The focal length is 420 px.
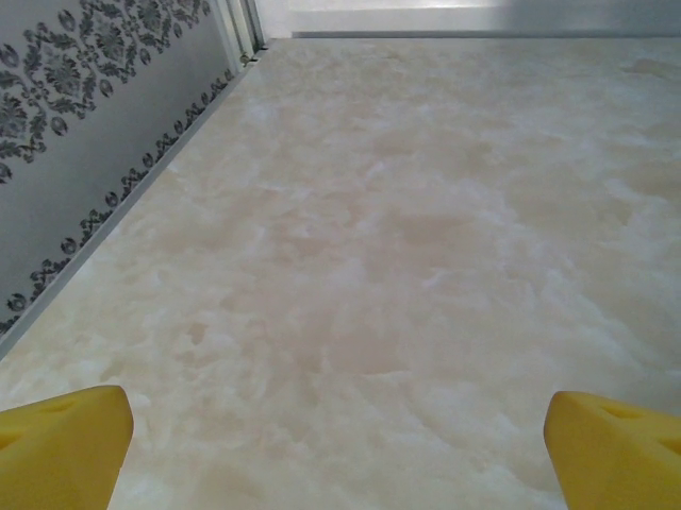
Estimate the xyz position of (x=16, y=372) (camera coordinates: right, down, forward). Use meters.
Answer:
(-0.179, 0.064, 0.234)

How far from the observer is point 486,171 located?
0.29m

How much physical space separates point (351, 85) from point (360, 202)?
16.3 centimetres

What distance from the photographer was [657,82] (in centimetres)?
32.8

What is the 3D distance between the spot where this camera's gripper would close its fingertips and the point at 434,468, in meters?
0.10

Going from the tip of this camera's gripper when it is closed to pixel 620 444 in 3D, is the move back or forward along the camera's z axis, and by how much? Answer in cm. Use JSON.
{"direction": "back", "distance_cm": 2.3}

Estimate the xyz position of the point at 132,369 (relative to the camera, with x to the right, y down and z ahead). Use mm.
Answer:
(-109, 60, 225)

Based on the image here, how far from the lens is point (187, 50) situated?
45.3cm

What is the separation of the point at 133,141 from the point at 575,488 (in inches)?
16.95

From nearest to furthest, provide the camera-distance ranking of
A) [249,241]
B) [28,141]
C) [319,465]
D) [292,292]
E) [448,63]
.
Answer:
1. [319,465]
2. [292,292]
3. [249,241]
4. [28,141]
5. [448,63]

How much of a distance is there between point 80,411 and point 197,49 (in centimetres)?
48.2

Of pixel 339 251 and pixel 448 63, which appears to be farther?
pixel 448 63

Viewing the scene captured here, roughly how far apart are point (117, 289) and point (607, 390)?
0.896 feet

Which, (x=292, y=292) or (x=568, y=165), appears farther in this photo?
(x=568, y=165)

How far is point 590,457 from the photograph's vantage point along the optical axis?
0.08m

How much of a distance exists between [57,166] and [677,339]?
422 millimetres

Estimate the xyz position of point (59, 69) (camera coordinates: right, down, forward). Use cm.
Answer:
(-21.4, -14.8, 32.3)

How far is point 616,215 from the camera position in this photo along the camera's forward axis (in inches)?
9.74

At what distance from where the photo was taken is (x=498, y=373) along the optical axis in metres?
0.20

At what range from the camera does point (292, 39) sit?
0.48 m

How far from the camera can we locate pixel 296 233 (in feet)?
0.90

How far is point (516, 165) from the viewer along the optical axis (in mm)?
287

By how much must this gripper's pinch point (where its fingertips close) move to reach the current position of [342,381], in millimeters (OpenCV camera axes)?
(3, 26, 110)

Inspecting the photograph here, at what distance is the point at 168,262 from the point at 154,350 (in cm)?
6.4

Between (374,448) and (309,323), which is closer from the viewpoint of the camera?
(374,448)

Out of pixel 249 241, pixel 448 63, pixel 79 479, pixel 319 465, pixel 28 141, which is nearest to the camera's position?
pixel 79 479

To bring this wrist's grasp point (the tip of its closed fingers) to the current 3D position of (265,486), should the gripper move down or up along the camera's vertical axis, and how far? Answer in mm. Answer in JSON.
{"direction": "down", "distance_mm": 63}
